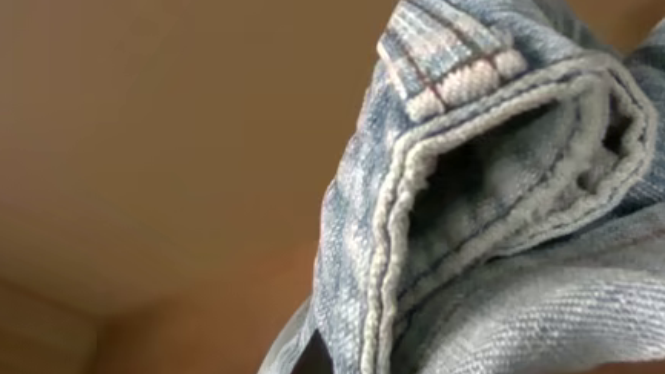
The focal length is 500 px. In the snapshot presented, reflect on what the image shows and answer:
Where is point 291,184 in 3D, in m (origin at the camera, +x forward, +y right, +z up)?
(0.402, -0.031, 0.002)

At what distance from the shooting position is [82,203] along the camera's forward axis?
0.447m

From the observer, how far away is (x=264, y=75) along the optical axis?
1.027 feet

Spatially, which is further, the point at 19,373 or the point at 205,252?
the point at 19,373

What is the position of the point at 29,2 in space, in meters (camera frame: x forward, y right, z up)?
(0.285, -0.161, 0.100)

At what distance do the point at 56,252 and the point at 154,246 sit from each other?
0.104 meters

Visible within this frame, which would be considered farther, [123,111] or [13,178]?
[13,178]

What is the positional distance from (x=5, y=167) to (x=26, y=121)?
6.9 centimetres

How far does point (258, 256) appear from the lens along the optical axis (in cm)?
50.3

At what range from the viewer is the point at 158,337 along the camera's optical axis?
23.31 inches

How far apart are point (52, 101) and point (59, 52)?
47 millimetres

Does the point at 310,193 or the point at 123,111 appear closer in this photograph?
the point at 123,111

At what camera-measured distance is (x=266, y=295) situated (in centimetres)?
49.4

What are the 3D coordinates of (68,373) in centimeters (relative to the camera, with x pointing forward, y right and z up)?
(65.0, -31.7, -22.6)

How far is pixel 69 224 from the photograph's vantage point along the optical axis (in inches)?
18.91

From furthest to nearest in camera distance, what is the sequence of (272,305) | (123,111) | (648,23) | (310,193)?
1. (272,305)
2. (310,193)
3. (123,111)
4. (648,23)

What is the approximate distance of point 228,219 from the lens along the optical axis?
1.485 feet

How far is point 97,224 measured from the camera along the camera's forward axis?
0.477 metres

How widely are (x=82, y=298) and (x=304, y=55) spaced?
18.54 inches

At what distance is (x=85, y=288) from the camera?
598mm

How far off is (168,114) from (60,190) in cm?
14.9

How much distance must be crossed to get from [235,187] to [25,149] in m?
0.151

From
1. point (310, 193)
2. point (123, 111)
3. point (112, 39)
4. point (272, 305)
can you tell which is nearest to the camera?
point (112, 39)
